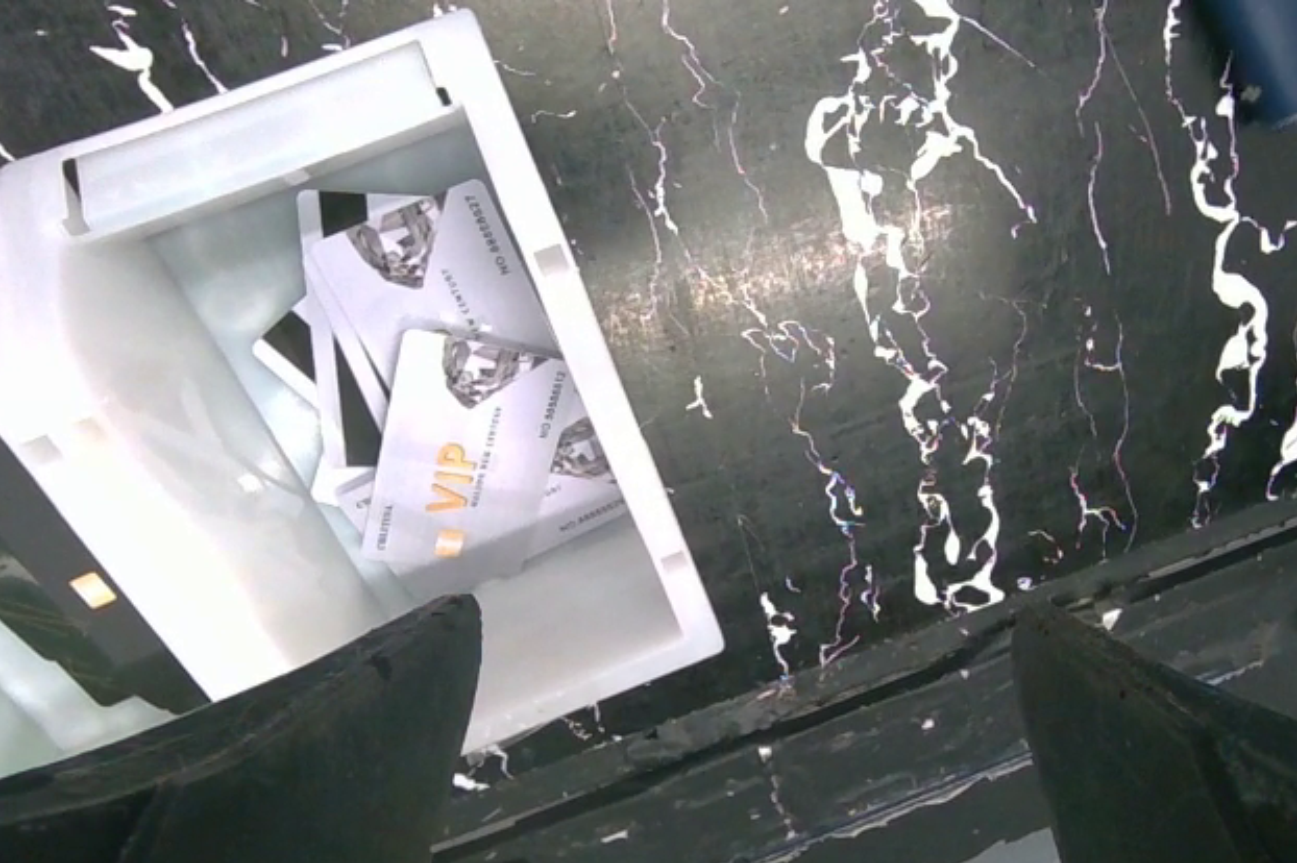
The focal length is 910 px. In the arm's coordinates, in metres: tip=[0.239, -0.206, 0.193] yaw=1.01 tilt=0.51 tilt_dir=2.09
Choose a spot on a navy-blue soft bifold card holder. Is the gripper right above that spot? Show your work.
Navy-blue soft bifold card holder: at (1283, 63)
Going straight down, the gripper lands at: (615, 349)
Error right in the picture ≈ 0.227 m
Error up in the picture ≈ 0.091 m
Picture right, in the arm's axes = (cos(yaw), sin(yaw)) = (cos(1.01), sin(1.01)) = (0.532, 0.847)
Picture up, in the arm's axes = (-sin(yaw), cos(yaw)) = (-0.847, 0.532)
Move = error right * picture right + error up * picture up = 0.227 * (0.532, 0.847) + 0.091 * (-0.847, 0.532) = (0.044, 0.241) m
Target = tip + move = (0.239, -0.206) + (0.044, 0.241) = (0.283, 0.035) m
Distance to move = sqrt(0.044^2 + 0.241^2) = 0.245 m
Lined up (within 0.02 m)? 0.245 >= 0.02, so no
